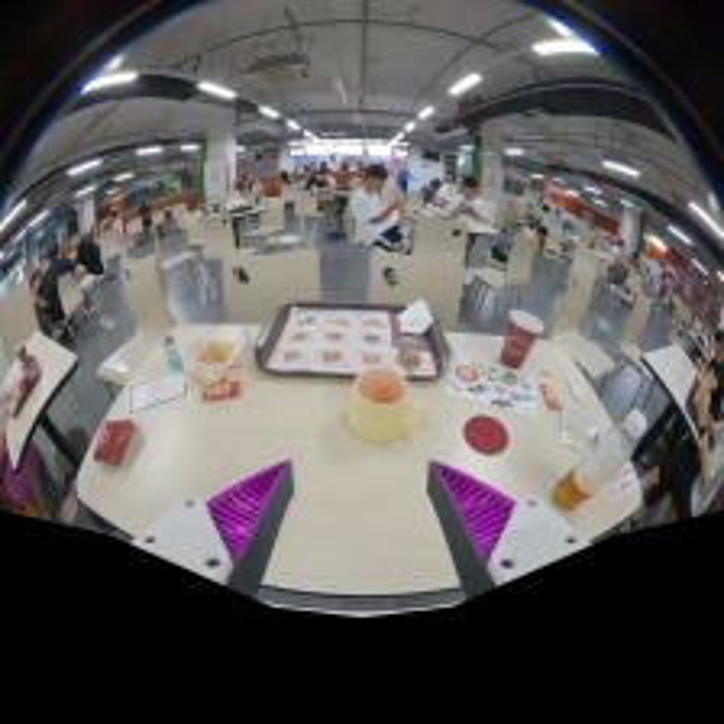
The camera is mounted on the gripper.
### From where the camera stands, is the point at column 395, row 208 or the point at column 580, row 286 closer?
the point at column 580, row 286

### How far does the camera sit from the point at column 350, row 383? Answer in inches. No need to be exact.
22 inches

### Not the pixel distance, the real one: how far is the point at column 395, row 208 from the point at column 140, row 328? Answer in inches. No need to be exact.
89 inches

### From where this photo was taken, how far away is the point at column 140, row 328? Answer in inches. No need to be exact.
46 inches

